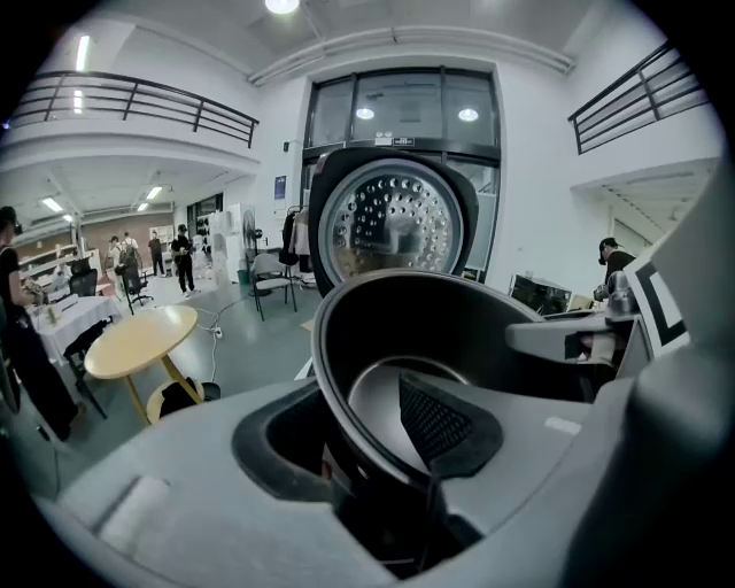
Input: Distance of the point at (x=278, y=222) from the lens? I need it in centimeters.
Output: I'd estimate 297 cm.
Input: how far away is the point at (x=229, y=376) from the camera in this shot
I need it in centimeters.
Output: Roughly 110 cm.
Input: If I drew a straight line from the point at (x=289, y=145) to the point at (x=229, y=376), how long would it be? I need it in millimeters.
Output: roughly 3627 mm
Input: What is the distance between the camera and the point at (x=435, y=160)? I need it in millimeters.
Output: Depth: 2192 mm.
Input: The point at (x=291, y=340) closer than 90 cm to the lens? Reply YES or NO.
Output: NO
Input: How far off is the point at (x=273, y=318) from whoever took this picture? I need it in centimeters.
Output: 201 cm or so.
